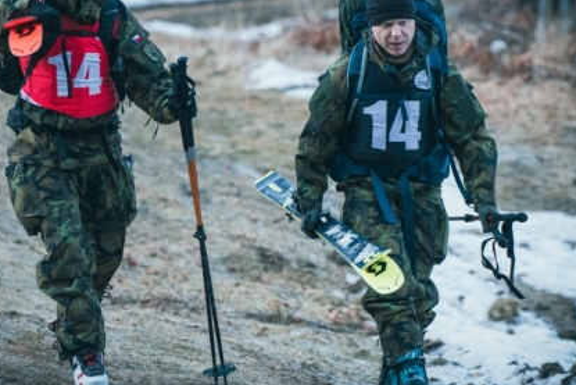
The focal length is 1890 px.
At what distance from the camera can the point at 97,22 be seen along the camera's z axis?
9.26m

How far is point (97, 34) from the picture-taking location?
930cm

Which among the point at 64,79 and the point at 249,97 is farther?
the point at 249,97

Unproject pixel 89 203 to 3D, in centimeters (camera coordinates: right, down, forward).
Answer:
(-101, 6, 960)

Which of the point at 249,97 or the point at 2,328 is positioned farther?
the point at 249,97

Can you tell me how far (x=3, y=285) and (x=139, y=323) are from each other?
39.8 inches

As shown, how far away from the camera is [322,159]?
9573mm

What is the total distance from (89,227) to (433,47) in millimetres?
1971

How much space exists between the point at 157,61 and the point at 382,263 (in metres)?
1.58

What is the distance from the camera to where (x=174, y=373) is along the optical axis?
10102 millimetres

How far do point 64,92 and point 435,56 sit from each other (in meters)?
1.86

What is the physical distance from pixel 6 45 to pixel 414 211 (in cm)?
224

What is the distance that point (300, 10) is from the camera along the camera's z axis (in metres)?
43.1

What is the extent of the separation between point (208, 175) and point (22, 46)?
1021 cm

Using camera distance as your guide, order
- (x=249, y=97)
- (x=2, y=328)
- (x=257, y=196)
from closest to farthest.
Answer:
(x=2, y=328) → (x=257, y=196) → (x=249, y=97)

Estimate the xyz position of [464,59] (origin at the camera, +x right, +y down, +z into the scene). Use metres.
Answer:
(2.74, -2.07, 29.43)

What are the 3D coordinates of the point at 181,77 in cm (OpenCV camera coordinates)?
(-52, -56, 913)

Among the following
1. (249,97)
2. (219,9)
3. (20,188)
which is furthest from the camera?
(219,9)

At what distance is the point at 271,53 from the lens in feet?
103

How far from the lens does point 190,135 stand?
9630mm

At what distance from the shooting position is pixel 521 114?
25.1 meters

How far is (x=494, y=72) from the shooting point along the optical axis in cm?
2836
